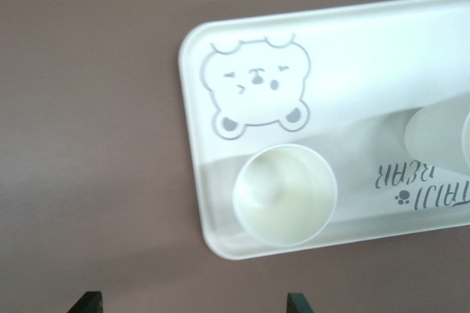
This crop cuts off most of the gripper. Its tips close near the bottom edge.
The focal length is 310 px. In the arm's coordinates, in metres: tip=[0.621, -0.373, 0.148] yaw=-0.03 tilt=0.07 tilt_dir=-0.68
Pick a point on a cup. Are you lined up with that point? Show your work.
Cup: pixel (286, 185)
Going straight down, the gripper lands at: (195, 233)
Offset right in the image ≈ 0.092 m
Offset up in the image ≈ 0.046 m
Image right, in the arm's axes = (cos(yaw), sin(yaw)) = (cos(-0.03), sin(-0.03)) = (1.000, -0.030)
Image up, in the arm's axes = (-sin(yaw), cos(yaw)) = (0.030, 1.000)
Move = offset right × image right + offset up × image up = 0.092 × (1.000, -0.030) + 0.046 × (0.030, 1.000) = (0.093, 0.043) m
Target = tip + move = (0.621, -0.373) + (0.093, 0.043) = (0.714, -0.330) m
Length of the move = √(0.093² + 0.043²) = 0.102 m
Lined up (within 0.02 m)? 0.102 ≥ 0.02, so no
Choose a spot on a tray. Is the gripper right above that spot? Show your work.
Tray: pixel (342, 75)
Going straight down, the gripper lands at: (195, 233)
Offset right in the image ≈ 0.145 m
Offset up in the image ≈ 0.151 m
Image right, in the arm's axes = (cos(yaw), sin(yaw)) = (cos(-0.03), sin(-0.03)) = (1.000, -0.030)
Image up, in the arm's axes = (-sin(yaw), cos(yaw)) = (0.030, 1.000)
Move = offset right × image right + offset up × image up = 0.145 × (1.000, -0.030) + 0.151 × (0.030, 1.000) = (0.150, 0.147) m
Target = tip + move = (0.621, -0.373) + (0.150, 0.147) = (0.771, -0.226) m
Length of the move = √(0.150² + 0.147²) = 0.210 m
Lined up (within 0.02 m)? 0.210 ≥ 0.02, so no
